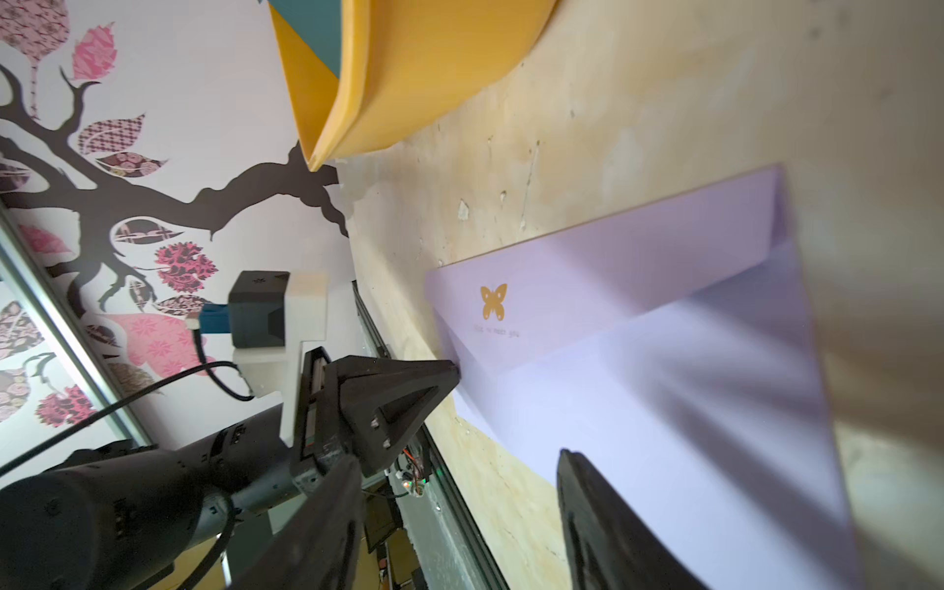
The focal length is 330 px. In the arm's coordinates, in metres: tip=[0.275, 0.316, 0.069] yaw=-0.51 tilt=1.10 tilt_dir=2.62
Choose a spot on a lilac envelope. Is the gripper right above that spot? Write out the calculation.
Lilac envelope: at (644, 359)
Spot straight below the gripper: (603, 402)
Gap right in the image ≈ 0.011 m
Gap up in the image ≈ 0.024 m
Image right, in the arm's axes = (cos(yaw), sin(yaw)) = (cos(-0.51), sin(-0.51)) = (0.873, -0.488)
Image up, in the arm's axes = (-sin(yaw), cos(yaw)) = (0.488, 0.873)
Move = gap right · image right + gap up · image up = 0.011 · (0.873, -0.488) + 0.024 · (0.488, 0.873) = (0.021, 0.016) m
Goal = tip + move = (0.275, 0.316) + (0.021, 0.016) = (0.296, 0.332) m
Distance to move = √(0.021² + 0.016²) = 0.026 m
Lined up (within 0.02 m)? 0.026 ≥ 0.02, so no
